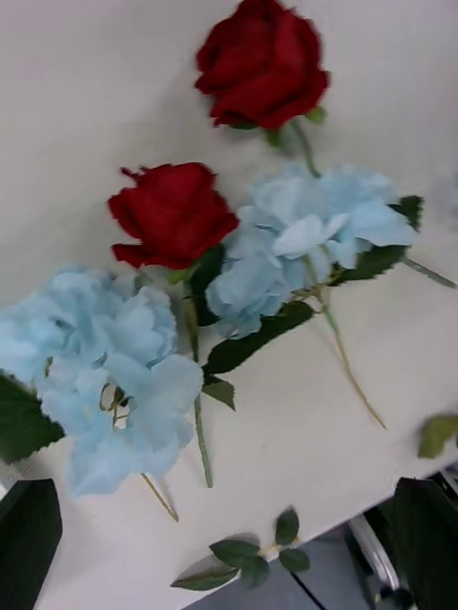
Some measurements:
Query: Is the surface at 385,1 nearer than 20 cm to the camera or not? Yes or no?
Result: No.
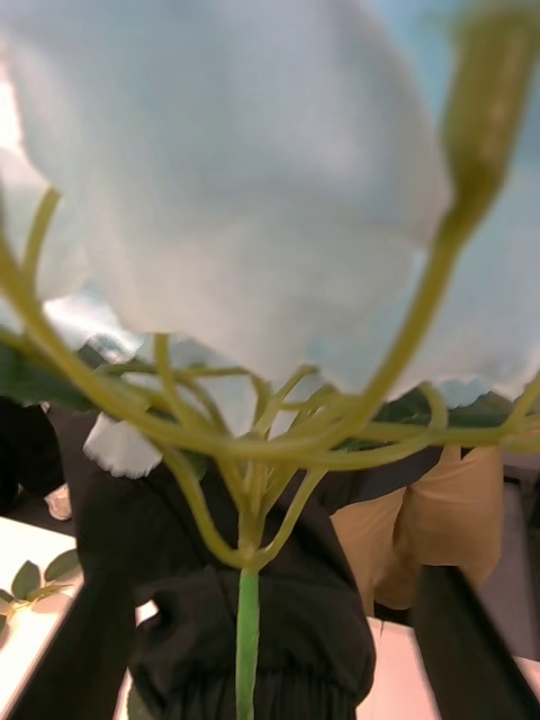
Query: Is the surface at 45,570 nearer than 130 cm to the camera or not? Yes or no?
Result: Yes.
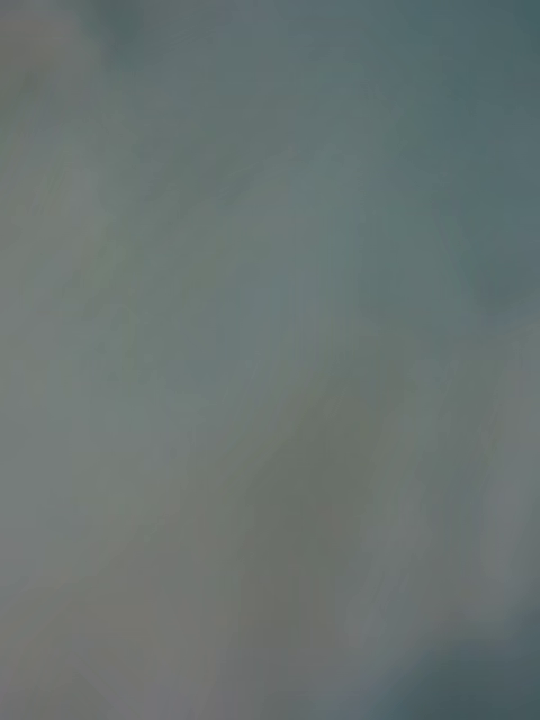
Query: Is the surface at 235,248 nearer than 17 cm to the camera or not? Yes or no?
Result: Yes.
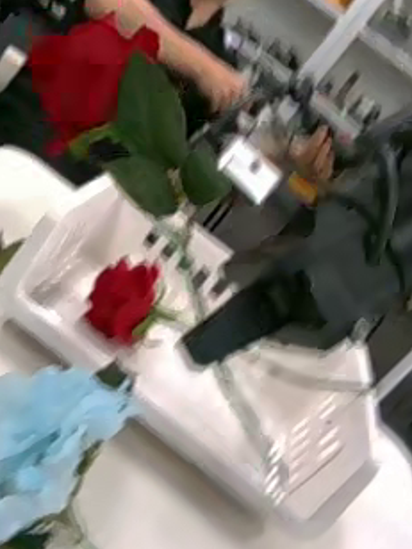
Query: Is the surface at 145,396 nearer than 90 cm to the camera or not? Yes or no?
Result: Yes.
